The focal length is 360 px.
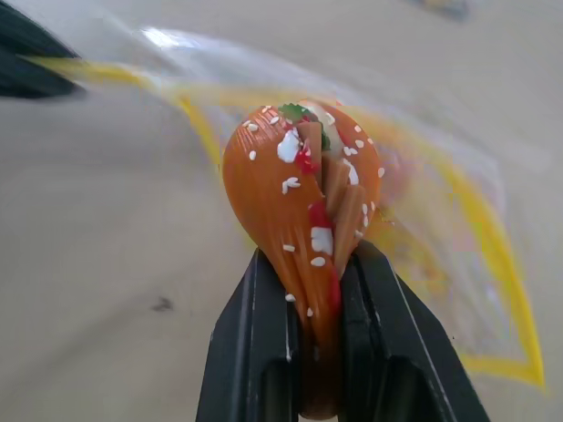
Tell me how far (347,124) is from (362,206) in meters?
0.024

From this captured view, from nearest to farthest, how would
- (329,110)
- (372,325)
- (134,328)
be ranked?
(372,325) → (329,110) → (134,328)

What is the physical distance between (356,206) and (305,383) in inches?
1.35

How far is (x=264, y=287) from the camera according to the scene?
66 mm

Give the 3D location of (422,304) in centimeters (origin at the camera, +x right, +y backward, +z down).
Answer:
(2.5, -6.5, 1.7)

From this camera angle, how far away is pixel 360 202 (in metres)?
0.072

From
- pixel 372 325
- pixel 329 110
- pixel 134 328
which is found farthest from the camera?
pixel 134 328

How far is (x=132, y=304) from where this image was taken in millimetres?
150

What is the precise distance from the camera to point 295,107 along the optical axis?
0.276 ft

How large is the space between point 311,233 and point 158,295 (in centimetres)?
11.0

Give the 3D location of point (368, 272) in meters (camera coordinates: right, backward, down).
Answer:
(0.017, -0.069, 0.012)

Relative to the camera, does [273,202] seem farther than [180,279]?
No

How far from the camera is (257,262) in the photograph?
0.240ft

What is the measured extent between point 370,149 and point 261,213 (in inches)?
1.27

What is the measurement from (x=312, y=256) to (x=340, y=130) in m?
0.033

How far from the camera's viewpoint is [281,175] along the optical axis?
0.071 m

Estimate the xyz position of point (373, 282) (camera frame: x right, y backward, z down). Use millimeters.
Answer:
(17, -67, 13)

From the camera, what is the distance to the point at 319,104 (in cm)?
8.8

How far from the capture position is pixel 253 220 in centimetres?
7.3

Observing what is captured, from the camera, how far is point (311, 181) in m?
0.069

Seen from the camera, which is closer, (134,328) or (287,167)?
(287,167)
